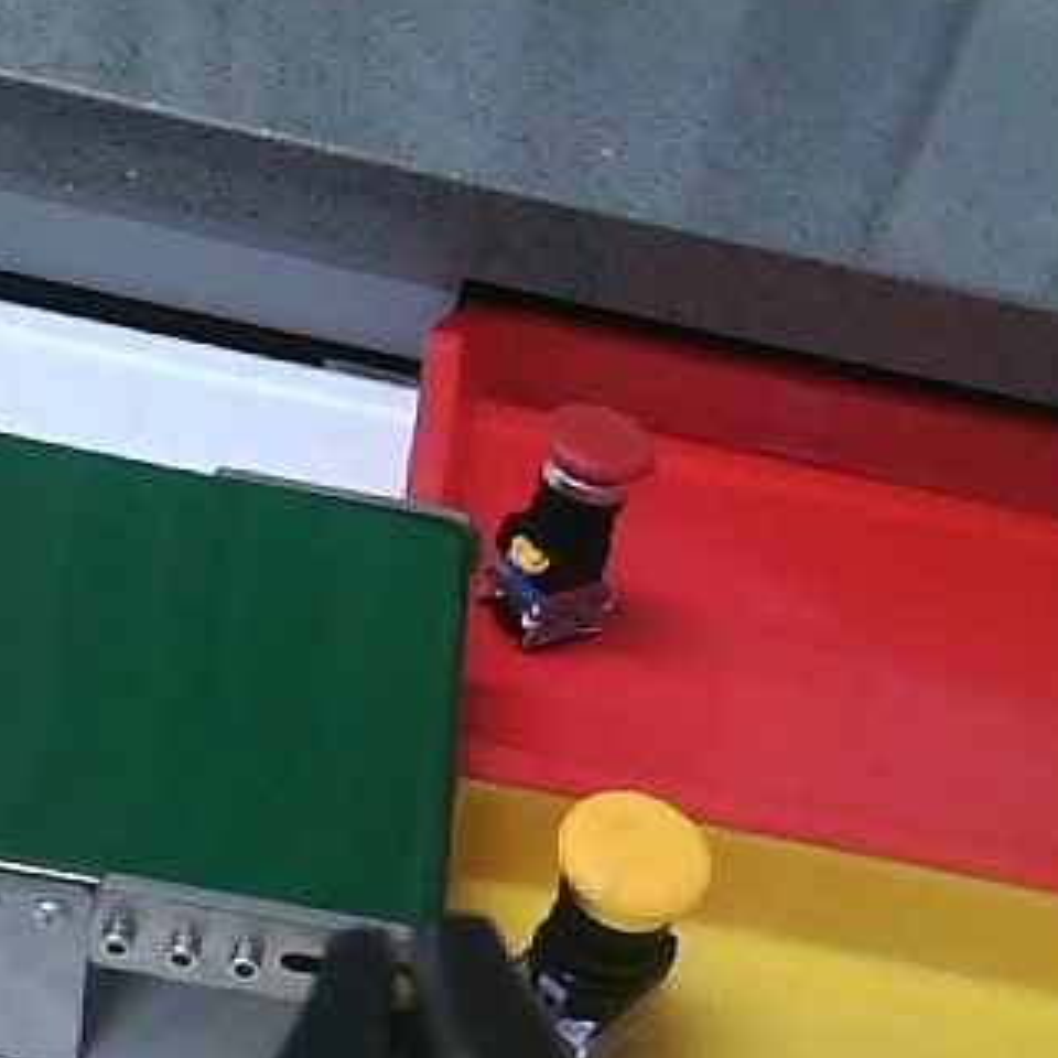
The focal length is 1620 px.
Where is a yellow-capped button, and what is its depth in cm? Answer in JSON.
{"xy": [633, 857], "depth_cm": 38.2}
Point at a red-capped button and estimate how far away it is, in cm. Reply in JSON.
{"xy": [603, 447], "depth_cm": 50.3}
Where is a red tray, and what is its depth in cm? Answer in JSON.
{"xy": [927, 629], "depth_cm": 58.7}
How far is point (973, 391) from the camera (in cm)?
63.5
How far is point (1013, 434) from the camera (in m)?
0.632
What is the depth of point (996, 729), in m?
0.553
